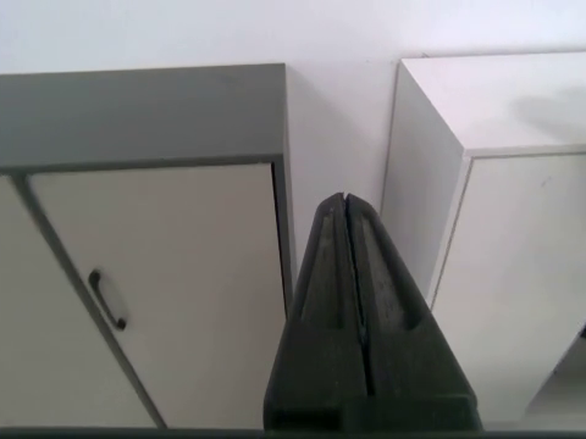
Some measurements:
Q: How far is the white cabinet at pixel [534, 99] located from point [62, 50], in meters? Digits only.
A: 0.568
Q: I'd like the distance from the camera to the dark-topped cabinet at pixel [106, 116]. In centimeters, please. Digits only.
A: 43.2
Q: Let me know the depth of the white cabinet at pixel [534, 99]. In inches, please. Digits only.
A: 16.8
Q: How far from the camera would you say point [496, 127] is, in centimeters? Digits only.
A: 37.7
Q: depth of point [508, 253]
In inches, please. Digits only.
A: 17.0
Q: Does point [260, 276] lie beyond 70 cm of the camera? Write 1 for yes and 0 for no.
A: 0
